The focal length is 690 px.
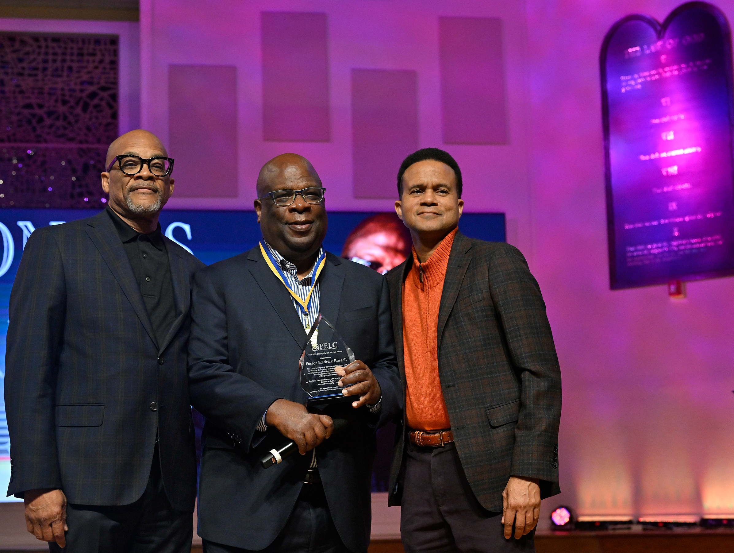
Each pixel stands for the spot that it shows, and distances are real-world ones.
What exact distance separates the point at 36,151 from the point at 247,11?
1835 millimetres

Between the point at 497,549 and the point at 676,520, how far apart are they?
9.72ft

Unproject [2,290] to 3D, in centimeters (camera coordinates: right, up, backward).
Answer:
(-242, -9, -456)

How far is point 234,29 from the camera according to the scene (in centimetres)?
492

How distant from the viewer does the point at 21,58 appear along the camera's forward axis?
5.11 metres

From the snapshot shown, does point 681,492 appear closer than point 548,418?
No

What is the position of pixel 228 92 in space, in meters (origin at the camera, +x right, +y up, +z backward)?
(-0.99, 1.31, -4.88)

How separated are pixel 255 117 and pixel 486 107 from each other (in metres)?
1.68

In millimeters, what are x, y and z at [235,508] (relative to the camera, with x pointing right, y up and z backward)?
(-419, -741, -2193)

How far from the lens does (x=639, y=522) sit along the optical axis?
15.1ft

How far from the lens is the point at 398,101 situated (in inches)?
197

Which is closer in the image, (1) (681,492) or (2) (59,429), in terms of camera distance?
(2) (59,429)

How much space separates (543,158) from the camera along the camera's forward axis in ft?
16.6

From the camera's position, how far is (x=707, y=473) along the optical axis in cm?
469

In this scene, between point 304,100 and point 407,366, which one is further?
point 304,100

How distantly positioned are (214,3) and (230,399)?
3672mm

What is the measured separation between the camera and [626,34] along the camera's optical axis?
4.95 metres

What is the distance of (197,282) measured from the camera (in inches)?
97.2

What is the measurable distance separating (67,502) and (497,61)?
420cm

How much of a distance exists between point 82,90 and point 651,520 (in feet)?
16.7

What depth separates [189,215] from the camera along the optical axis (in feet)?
15.3
